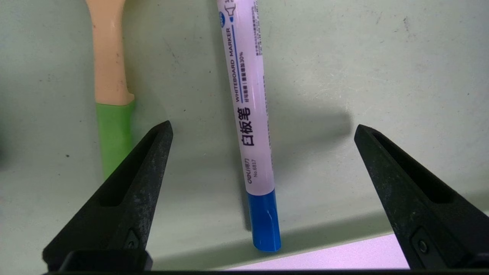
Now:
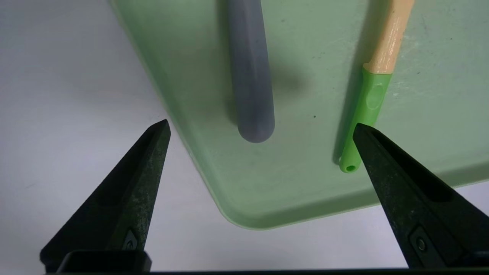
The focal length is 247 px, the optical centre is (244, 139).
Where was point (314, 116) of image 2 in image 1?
[66, 155]
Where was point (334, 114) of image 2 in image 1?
[92, 155]
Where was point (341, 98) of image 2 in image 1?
[94, 135]
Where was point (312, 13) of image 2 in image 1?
[21, 23]
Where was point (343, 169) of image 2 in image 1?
hidden
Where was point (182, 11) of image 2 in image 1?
out of view
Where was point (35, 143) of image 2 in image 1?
out of view
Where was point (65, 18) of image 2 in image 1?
out of view
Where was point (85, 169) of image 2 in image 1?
out of view
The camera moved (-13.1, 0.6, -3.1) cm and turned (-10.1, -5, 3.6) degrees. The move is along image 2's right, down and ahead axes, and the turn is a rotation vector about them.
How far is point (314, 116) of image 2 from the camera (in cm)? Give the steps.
Same point in image 1: (66, 155)
Lens distortion: small
Without the rotation = (66, 155) rotated by (10.1, 5, -3.6) degrees = (97, 122)
Parallax in x = 97 − 314 = -217 px
Pixels from centre = 97 − 244 = -147 px
Depth = (focal length × move right − pixels from centre × move ahead) ÷ parallax = (247 × (-13.1) − (-147) × (-3.1)) ÷ (-217) = (-3235.7 − 455.7) ÷ (-217) = -3691.4 ÷ (-217) = 17.0 cm
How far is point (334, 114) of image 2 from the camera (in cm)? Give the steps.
Same point in image 1: (92, 155)
Lens distortion: small
Without the rotation = (92, 155) rotated by (10.1, 5, -3.6) degrees = (120, 120)
Parallax in x = 120 − 334 = -214 px
Pixels from centre = 120 − 244 = -124 px
Depth = (focal length × move right − pixels from centre × move ahead) ÷ parallax = (247 × (-13.1) − (-124) × (-3.1)) ÷ (-214) = (-3235.7 − 384.4) ÷ (-214) = -3620.1 ÷ (-214) = 16.9 cm
